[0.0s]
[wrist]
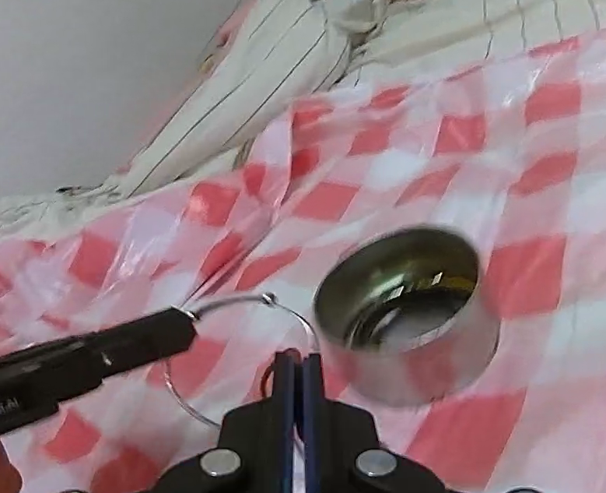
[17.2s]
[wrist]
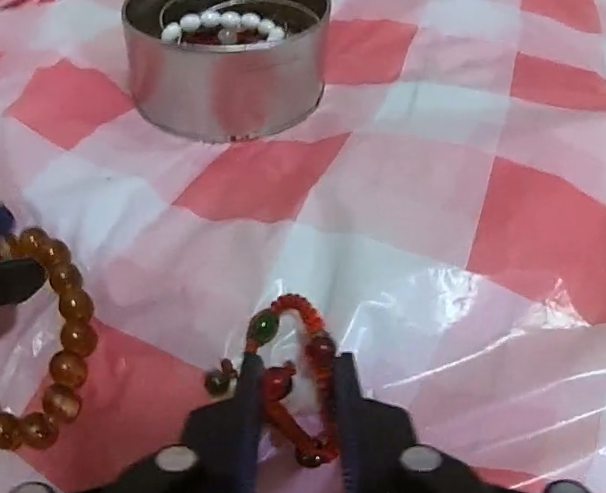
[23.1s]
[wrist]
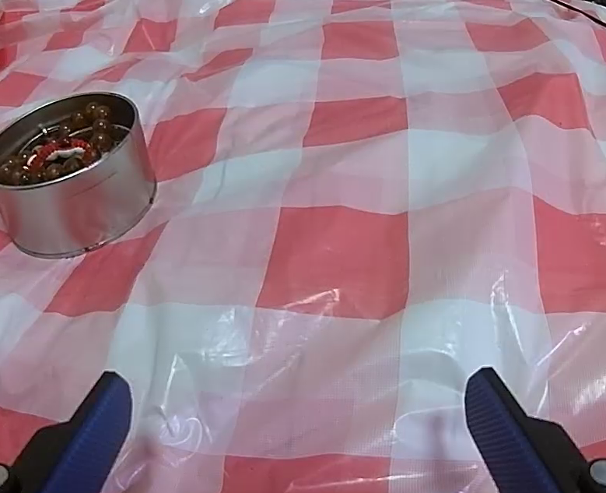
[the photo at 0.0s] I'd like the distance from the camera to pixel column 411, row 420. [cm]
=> About 23.4 centimetres
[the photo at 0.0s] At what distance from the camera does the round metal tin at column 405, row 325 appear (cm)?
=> About 27.6 centimetres
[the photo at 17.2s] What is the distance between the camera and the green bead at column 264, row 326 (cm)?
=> About 13.3 centimetres
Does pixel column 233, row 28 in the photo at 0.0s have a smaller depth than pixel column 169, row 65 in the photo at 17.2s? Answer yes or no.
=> No
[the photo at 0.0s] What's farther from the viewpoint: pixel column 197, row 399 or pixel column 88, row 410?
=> Pixel column 88, row 410
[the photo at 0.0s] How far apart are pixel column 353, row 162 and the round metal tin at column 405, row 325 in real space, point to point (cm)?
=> About 26.8 centimetres
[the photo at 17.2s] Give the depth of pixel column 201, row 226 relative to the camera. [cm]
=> About 16.7 centimetres
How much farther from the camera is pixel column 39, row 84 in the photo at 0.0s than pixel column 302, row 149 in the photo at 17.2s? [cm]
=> 67.4 centimetres
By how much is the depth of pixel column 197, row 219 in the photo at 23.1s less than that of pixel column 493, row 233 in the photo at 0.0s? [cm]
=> 8.6 centimetres
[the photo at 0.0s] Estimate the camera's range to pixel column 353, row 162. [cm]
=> About 50.6 centimetres
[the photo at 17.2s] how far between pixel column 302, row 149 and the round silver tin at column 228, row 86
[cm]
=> About 4.0 centimetres
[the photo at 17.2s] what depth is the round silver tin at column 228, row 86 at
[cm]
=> About 18.5 centimetres
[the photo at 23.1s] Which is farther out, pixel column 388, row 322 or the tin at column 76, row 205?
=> The tin at column 76, row 205
